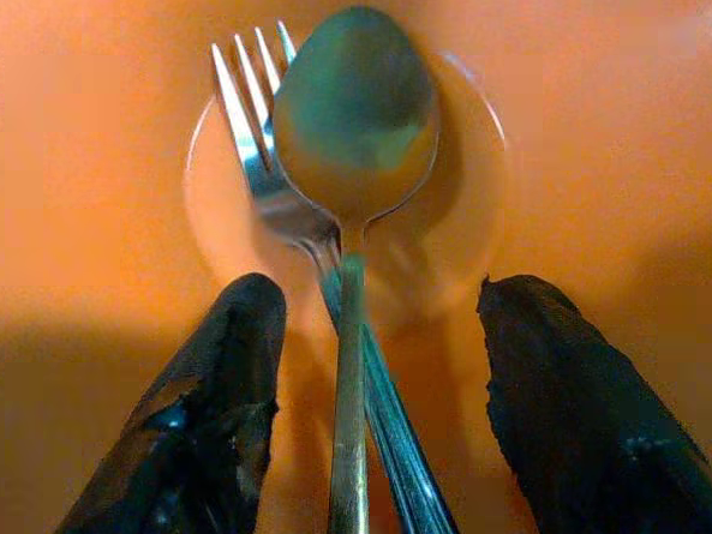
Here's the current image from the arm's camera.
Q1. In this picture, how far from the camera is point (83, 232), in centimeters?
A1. Roughly 11.7 cm

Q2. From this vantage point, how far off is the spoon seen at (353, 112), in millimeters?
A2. Roughly 119 mm

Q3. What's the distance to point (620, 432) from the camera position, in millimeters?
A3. Roughly 61 mm

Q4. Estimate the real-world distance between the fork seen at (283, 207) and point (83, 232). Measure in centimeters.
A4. Roughly 4.9 cm

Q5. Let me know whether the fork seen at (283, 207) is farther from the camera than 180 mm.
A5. No

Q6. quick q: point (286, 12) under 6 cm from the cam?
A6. No

